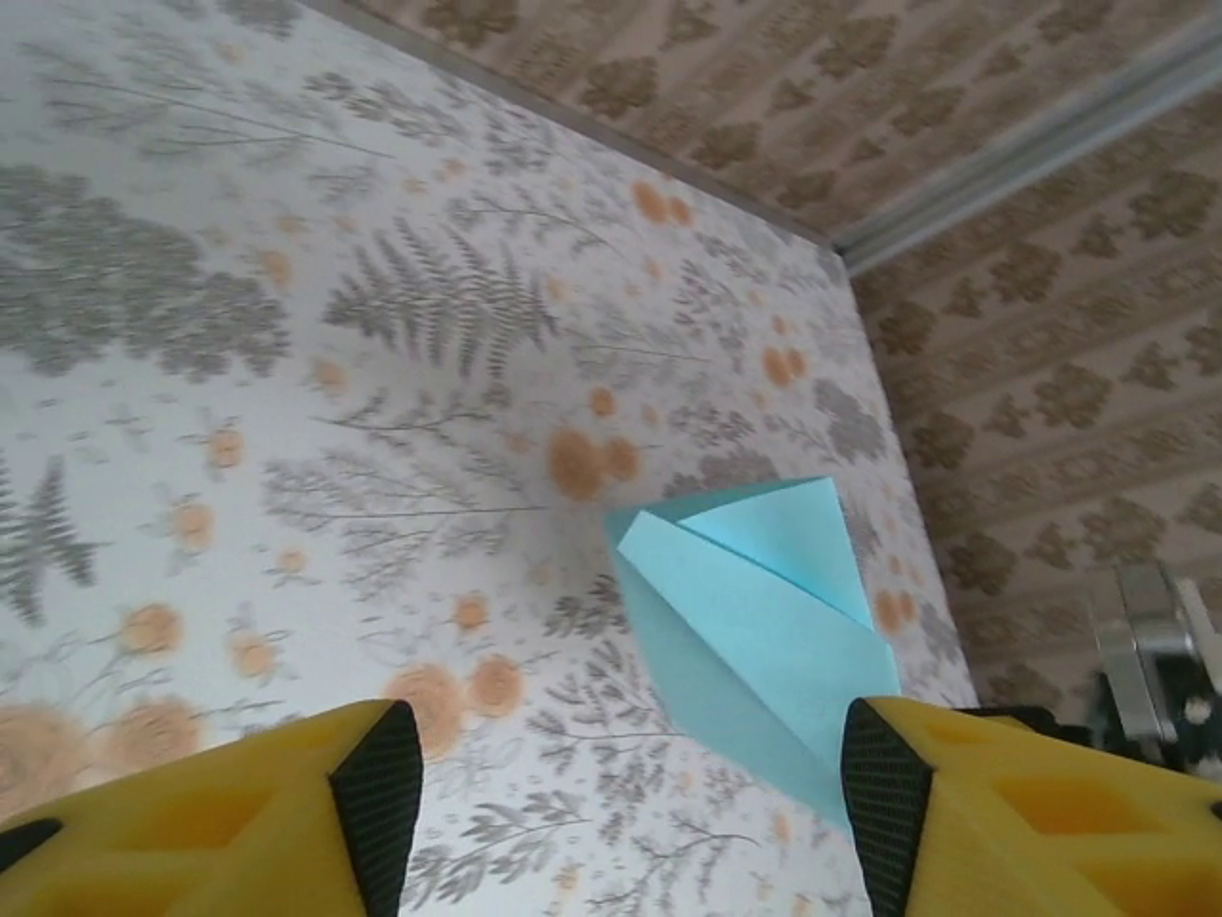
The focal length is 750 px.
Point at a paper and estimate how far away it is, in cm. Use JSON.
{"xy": [739, 581], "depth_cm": 25.4}
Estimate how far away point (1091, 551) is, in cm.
72.8
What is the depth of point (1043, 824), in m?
0.071
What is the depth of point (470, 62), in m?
0.524
